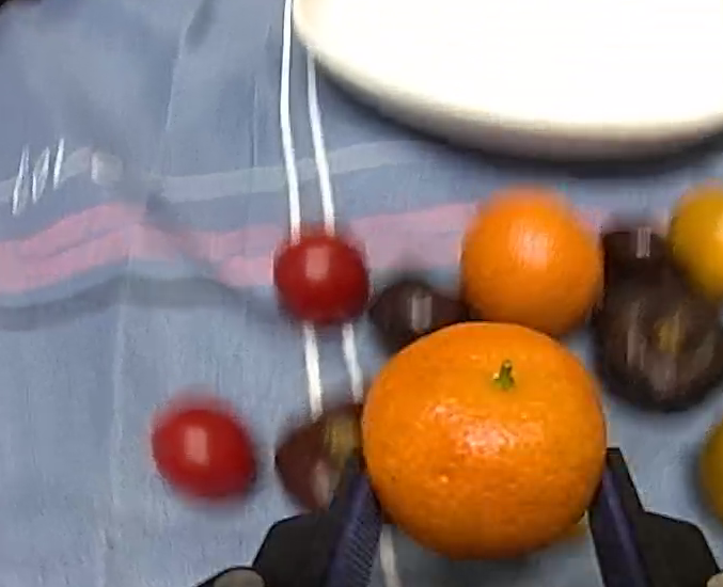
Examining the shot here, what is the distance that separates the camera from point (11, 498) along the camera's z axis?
0.587 feet

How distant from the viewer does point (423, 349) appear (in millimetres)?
114

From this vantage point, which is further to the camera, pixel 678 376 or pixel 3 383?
pixel 3 383

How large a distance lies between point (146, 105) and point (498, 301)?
8.41 inches

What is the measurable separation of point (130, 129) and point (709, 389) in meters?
0.269

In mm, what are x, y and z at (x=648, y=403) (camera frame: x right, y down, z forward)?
(84, 33, 179)

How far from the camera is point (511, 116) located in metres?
0.229

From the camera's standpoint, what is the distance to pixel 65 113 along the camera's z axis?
31.0 cm

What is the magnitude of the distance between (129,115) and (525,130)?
0.192 metres

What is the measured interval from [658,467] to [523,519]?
0.336 feet

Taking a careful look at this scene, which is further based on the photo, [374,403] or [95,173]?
[95,173]

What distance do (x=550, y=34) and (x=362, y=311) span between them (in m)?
0.218

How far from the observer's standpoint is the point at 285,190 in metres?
0.262

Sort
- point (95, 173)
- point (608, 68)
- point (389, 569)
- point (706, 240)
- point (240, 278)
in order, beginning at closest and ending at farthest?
point (389, 569) < point (706, 240) < point (240, 278) < point (95, 173) < point (608, 68)

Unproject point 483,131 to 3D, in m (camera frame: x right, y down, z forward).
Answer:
(0.045, -0.062, 0.242)

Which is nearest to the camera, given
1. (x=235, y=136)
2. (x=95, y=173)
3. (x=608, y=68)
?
(x=95, y=173)

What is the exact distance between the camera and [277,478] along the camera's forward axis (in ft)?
0.596

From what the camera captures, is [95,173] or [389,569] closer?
[389,569]

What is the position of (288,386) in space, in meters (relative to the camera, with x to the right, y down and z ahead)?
(-0.023, 0.028, 0.200)

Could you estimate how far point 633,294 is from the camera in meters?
0.191

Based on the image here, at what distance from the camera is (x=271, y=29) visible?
0.350 meters

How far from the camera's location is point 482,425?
0.321ft

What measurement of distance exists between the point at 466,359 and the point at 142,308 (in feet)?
0.467
